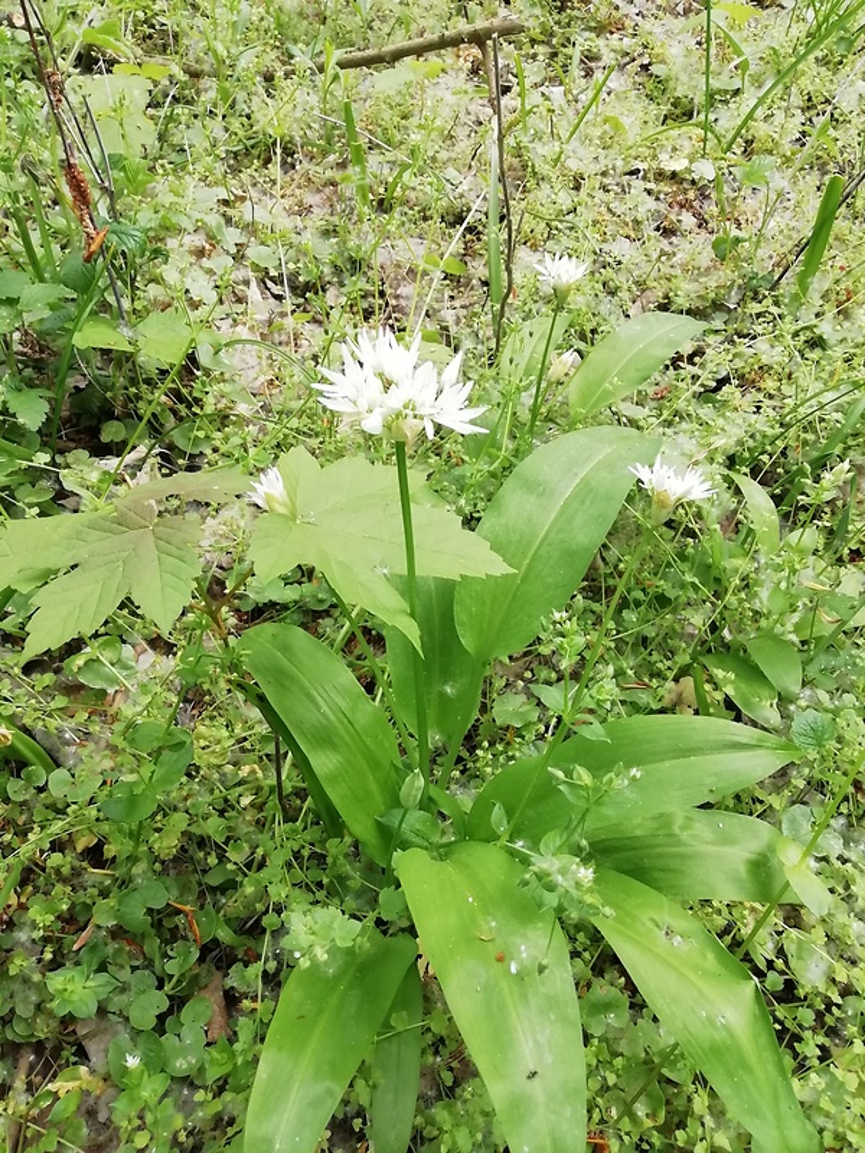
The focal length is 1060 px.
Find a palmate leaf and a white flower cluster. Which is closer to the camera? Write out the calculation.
Palmate leaf: pixel (362, 535), depth ~ 36.4 cm
White flower cluster: pixel (397, 389), depth ~ 32.7 cm
Depths: 32.7 < 36.4
Closer: white flower cluster
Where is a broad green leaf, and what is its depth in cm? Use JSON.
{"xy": [653, 777], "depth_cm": 39.4}
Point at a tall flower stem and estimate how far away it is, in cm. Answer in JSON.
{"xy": [415, 614], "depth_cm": 37.6}
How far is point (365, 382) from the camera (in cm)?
33.4
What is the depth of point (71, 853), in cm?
43.9
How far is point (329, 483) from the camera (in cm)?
38.3
